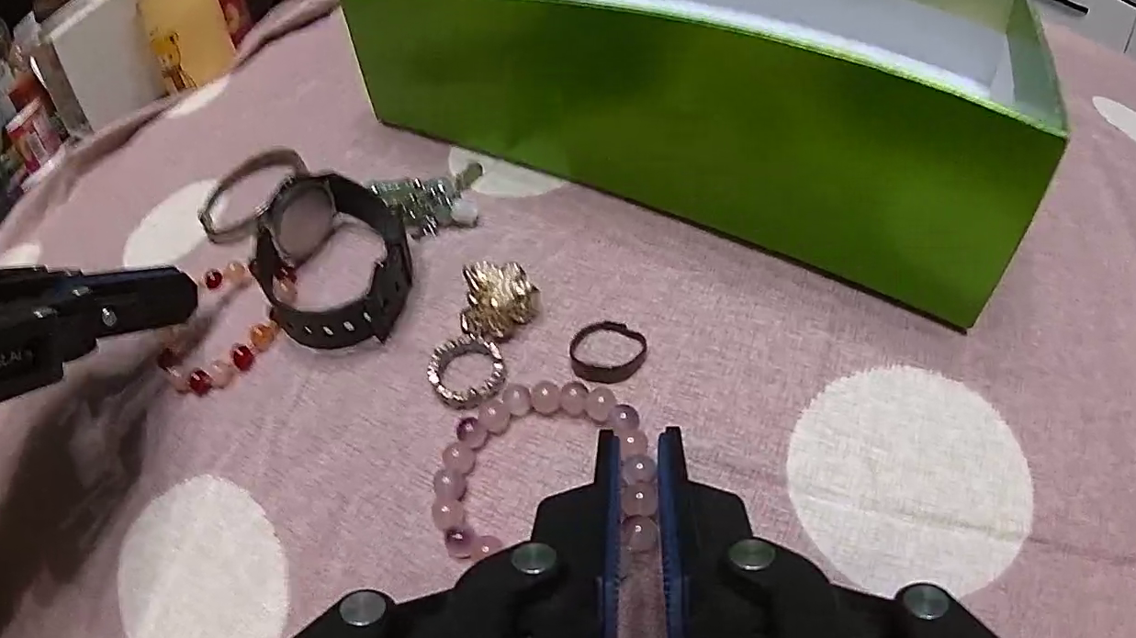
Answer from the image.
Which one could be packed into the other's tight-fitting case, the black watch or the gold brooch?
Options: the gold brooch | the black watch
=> the gold brooch
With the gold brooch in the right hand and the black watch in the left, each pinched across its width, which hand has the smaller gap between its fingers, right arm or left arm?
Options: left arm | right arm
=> right arm
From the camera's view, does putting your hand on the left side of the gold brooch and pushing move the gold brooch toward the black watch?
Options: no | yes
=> no
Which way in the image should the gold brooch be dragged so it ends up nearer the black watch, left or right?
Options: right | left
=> left
